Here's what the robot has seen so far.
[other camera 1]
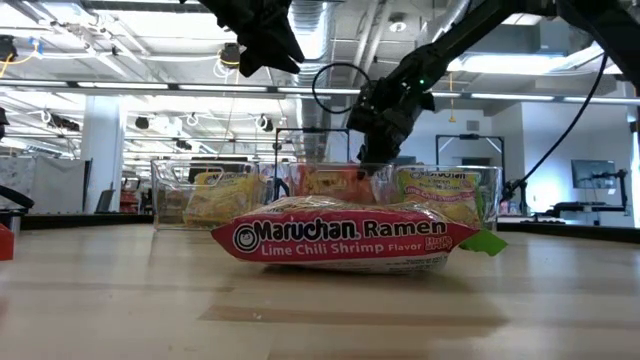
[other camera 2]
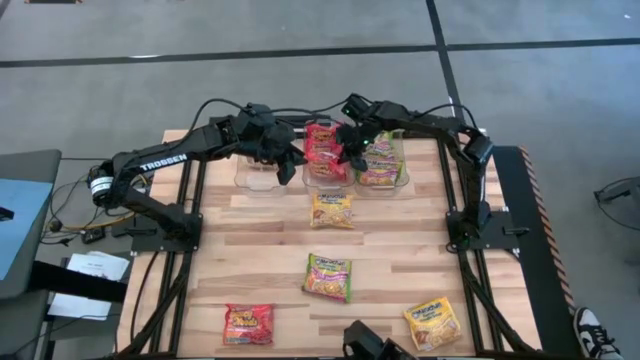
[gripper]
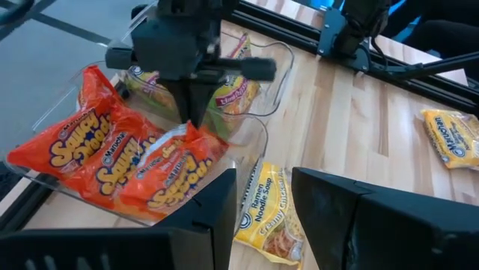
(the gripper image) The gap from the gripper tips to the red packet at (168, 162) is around 192 mm.
